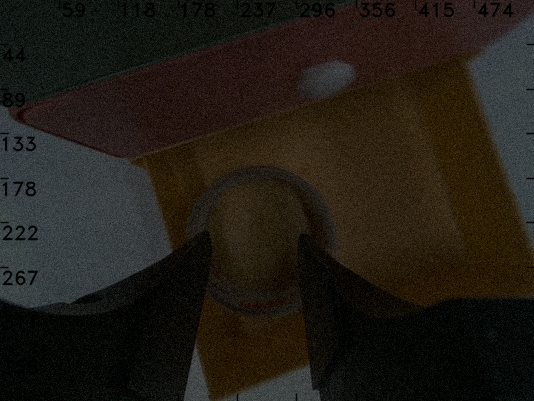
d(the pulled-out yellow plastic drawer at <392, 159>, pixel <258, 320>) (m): 0.147
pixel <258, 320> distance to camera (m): 0.226
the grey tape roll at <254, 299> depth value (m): 0.214
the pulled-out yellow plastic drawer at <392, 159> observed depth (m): 0.231
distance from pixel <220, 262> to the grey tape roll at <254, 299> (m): 0.035
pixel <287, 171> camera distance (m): 0.213
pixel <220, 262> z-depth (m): 0.227
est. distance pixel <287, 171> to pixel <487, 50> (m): 0.174
